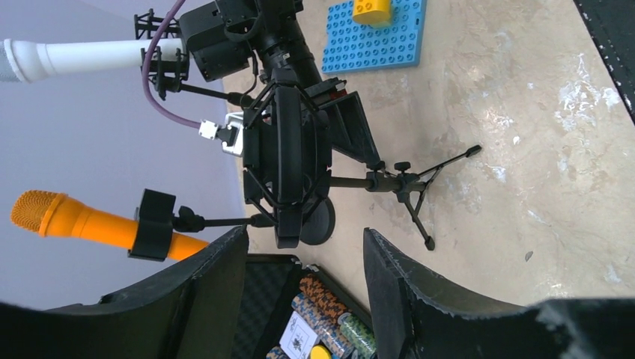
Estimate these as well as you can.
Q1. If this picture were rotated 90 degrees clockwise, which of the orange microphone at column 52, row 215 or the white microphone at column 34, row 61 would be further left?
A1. The orange microphone

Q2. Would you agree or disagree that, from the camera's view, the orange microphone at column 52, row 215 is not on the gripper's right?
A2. Agree

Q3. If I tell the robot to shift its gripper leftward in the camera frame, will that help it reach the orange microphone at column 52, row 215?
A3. Yes

